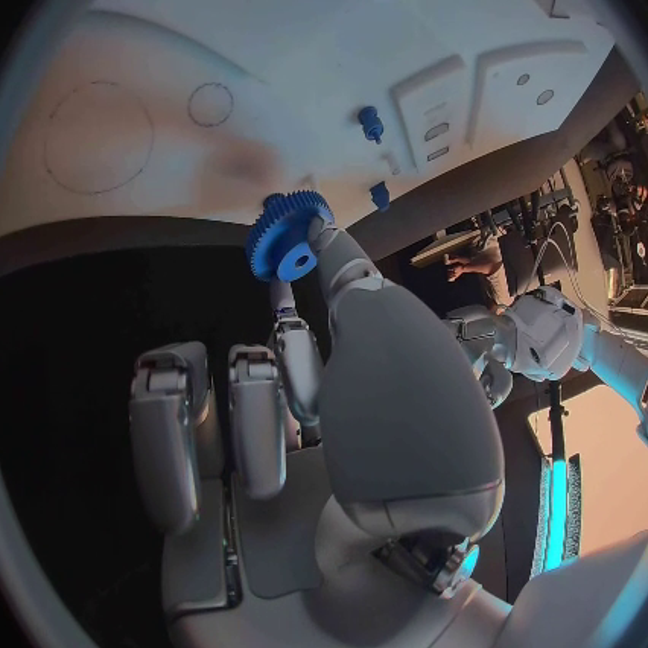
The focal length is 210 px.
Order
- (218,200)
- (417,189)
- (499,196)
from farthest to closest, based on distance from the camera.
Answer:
(499,196), (417,189), (218,200)

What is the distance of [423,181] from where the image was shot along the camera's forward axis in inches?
9.03

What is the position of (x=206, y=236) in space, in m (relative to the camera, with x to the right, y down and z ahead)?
(-0.125, -0.074, 0.190)

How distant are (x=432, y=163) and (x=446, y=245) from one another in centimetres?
153.4

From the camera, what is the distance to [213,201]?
0.141m

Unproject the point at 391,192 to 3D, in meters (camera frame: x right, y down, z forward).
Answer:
(0.087, -0.138, 0.238)

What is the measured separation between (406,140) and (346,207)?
0.364 ft

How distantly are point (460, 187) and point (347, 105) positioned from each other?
11.28 inches

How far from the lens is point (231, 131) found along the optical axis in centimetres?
9.3

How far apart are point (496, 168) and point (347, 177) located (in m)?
0.268

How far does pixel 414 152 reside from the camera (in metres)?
0.155

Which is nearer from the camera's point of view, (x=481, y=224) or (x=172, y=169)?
(x=172, y=169)

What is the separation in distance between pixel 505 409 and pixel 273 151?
9.792 feet

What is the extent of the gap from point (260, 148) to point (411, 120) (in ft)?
0.359

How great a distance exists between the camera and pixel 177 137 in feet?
0.254

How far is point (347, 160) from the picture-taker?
157 mm

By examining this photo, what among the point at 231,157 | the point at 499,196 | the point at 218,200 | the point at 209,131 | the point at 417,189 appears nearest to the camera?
the point at 209,131

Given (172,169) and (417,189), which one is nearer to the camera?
(172,169)

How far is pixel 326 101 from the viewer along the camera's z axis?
0.096 meters

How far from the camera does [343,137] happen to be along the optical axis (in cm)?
12.9

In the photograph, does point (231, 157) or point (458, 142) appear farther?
point (458, 142)

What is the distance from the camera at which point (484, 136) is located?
5.41 inches

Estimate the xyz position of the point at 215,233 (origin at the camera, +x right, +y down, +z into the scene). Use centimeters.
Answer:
(-11.5, -7.6, 19.2)
